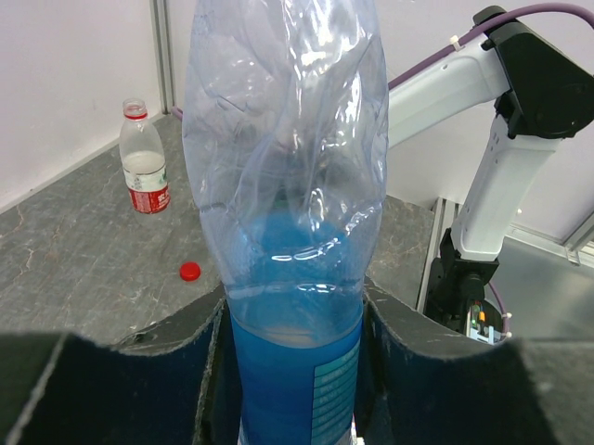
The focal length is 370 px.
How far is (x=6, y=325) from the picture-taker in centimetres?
48.0

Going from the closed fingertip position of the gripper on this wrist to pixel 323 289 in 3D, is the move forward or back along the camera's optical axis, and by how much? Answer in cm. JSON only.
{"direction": "back", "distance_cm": 6.8}

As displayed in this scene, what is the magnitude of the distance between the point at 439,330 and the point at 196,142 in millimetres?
70

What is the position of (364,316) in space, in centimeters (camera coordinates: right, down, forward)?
(1.6, 2.4, 9.6)

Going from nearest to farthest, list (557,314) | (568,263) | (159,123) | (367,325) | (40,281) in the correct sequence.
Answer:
(367,325), (40,281), (557,314), (568,263), (159,123)

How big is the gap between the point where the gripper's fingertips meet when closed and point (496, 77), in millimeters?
311

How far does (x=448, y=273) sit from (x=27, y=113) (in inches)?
29.64

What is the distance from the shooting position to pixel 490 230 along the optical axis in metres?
0.47

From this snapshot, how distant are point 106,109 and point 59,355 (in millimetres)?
897

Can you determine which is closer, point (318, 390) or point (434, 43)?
point (318, 390)

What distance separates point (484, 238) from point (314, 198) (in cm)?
47.1

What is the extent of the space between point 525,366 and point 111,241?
66.9 centimetres

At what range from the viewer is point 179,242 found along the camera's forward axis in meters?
0.63

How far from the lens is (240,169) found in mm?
80

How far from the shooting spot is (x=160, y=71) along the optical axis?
35.17 inches

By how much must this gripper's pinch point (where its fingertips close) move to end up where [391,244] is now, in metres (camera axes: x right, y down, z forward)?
(0.176, 0.022, 0.565)

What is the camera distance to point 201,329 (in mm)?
80

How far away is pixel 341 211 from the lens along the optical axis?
8.1 centimetres

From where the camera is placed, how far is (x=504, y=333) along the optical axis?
59.5cm

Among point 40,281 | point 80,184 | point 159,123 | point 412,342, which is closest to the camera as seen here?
point 412,342

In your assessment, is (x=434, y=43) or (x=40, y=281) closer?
(x=40, y=281)

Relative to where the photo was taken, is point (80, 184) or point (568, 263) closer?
point (80, 184)

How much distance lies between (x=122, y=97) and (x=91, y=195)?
0.886 ft

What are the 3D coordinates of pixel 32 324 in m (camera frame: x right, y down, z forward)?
(-0.365, 0.137, 0.486)

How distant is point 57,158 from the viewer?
0.72 m

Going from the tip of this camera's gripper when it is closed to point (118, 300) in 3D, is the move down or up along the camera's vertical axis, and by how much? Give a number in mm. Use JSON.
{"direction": "down", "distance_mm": 95}

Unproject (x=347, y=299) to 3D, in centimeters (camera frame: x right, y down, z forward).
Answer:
(1.1, 1.8, 8.6)
